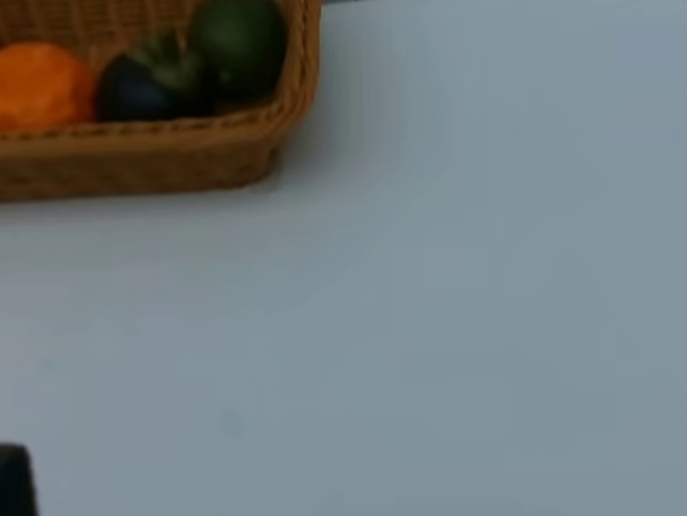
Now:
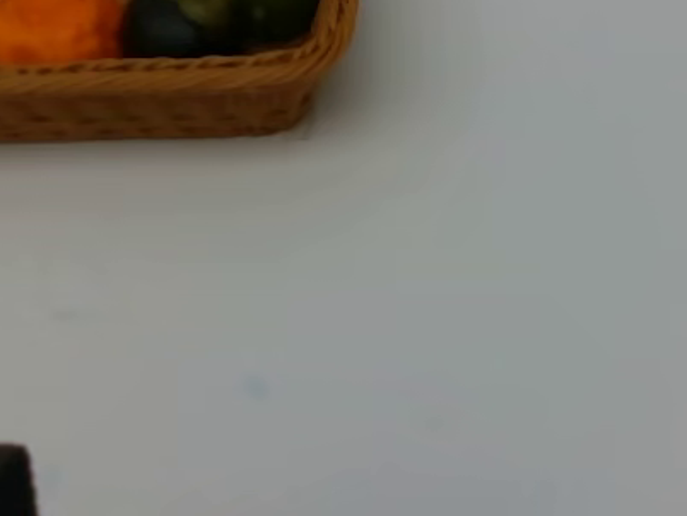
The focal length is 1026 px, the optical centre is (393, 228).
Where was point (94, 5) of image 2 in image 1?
[69, 75]
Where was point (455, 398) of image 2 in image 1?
[419, 432]
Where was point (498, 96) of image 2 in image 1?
[453, 147]
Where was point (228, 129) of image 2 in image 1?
[199, 185]
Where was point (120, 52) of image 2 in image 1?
[95, 116]
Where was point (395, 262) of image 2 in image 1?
[360, 305]
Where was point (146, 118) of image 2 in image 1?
[121, 178]
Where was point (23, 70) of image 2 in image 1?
[3, 137]
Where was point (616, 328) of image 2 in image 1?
[568, 361]
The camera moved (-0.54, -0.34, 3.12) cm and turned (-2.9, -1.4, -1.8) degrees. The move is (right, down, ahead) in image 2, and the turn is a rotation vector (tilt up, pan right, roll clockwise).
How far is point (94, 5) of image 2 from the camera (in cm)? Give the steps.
In image 1: (69, 75)
Lens distortion: small
Without the rotation = (69, 75) rotated by (2.9, 1.4, 1.8) degrees = (99, 13)
Disparity in y = 13 - 5 = 8 px, too small to triangulate
Estimated depth ≈ 54.1 cm
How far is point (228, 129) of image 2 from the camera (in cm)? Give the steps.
In image 1: (199, 185)
Lens distortion: small
Without the rotation = (199, 185) rotated by (2.9, 1.4, 1.8) degrees = (226, 127)
Disparity in x = 226 - 228 = -2 px, too small to triangulate
Estimated depth ≈ 54.2 cm
